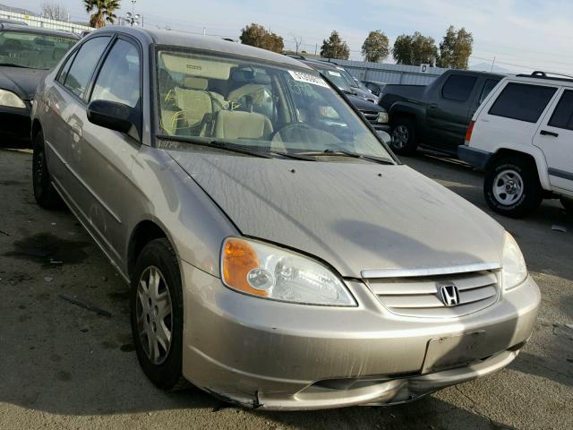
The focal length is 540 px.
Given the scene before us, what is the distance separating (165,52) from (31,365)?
192 centimetres

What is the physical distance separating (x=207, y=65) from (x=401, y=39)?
62520 millimetres

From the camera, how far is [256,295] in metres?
2.10

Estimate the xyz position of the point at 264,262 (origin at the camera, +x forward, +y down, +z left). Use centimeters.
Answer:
(216, 19, 9)

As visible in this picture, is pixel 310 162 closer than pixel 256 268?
No

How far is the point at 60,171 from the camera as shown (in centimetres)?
418

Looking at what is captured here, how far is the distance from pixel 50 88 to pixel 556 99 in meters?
5.86

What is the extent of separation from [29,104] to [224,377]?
19.2 ft

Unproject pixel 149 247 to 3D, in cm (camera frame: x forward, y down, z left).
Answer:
(258, 16, 65)

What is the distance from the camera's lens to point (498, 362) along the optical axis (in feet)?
8.40

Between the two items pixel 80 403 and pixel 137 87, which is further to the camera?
pixel 137 87

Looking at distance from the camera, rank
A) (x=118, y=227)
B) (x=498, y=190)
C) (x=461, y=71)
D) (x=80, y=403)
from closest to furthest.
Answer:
(x=80, y=403) < (x=118, y=227) < (x=498, y=190) < (x=461, y=71)

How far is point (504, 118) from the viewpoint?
728 centimetres

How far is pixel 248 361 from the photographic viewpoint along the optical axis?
2.06 meters

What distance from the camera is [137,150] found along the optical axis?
115 inches

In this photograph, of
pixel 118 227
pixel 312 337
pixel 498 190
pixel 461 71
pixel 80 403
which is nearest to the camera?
pixel 312 337

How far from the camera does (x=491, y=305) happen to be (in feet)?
7.98

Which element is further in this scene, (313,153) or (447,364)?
(313,153)

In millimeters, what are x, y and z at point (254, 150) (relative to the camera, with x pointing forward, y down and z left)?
(3109, -367, 182)

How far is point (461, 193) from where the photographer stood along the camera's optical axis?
8562 mm

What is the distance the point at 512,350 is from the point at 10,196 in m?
4.72

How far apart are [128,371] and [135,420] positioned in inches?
15.2

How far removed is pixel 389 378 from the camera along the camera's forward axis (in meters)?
2.20
